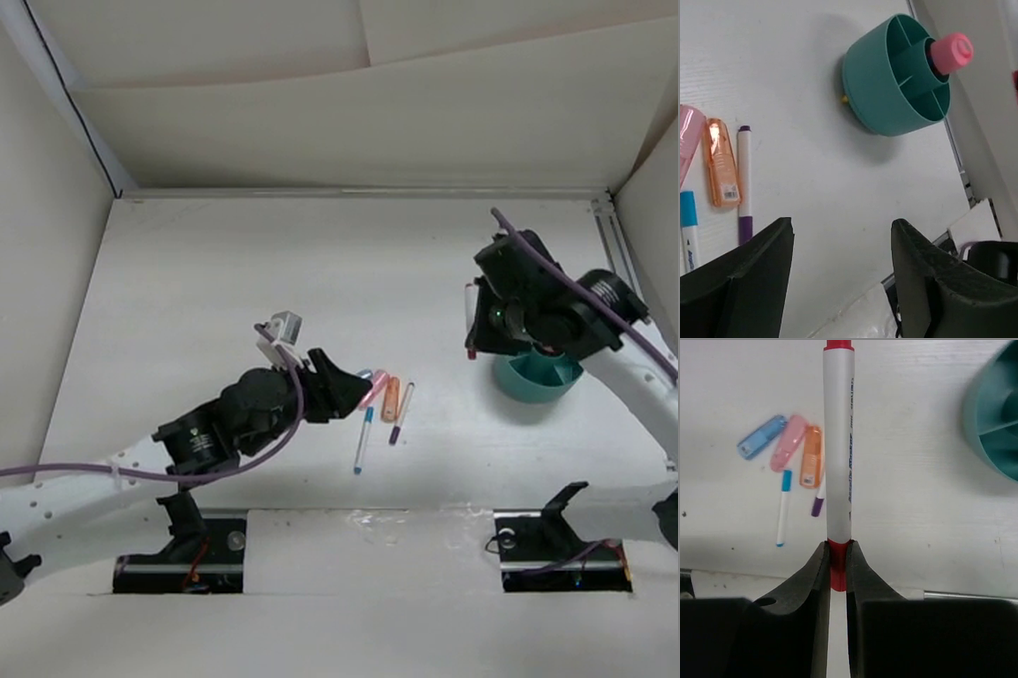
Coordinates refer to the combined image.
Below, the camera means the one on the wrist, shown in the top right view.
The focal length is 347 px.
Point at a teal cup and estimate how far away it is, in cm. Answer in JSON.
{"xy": [892, 76], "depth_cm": 40.2}
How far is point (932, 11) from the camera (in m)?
0.723
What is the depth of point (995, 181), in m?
0.734
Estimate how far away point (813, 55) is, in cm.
45.0
